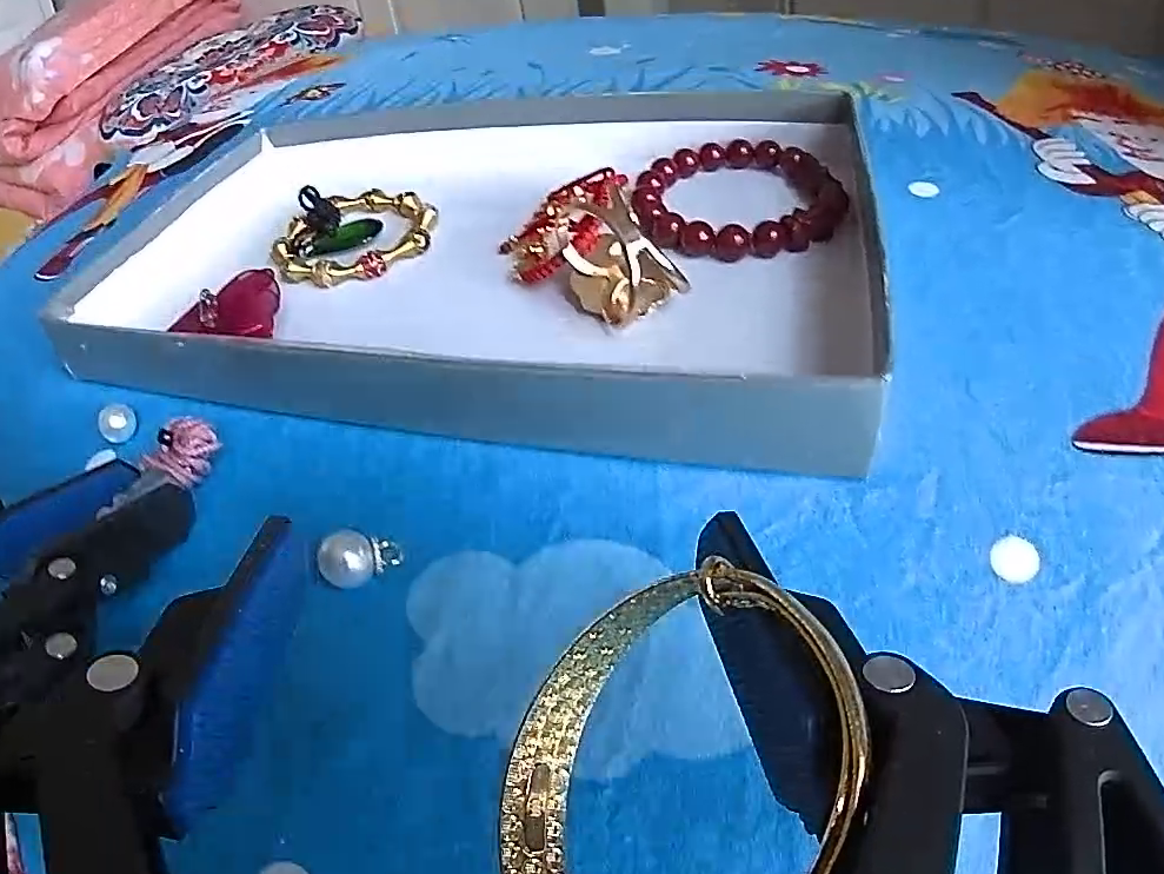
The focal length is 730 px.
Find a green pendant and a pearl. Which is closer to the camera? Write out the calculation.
Green pendant: pixel (352, 232), depth ≈ 28.5 cm
Pearl: pixel (352, 557), depth ≈ 15.9 cm
Compare the depths: 15.9 < 28.5
Closer to the camera: pearl
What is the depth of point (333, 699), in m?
0.140
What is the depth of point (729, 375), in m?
0.147
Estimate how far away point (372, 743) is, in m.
0.131
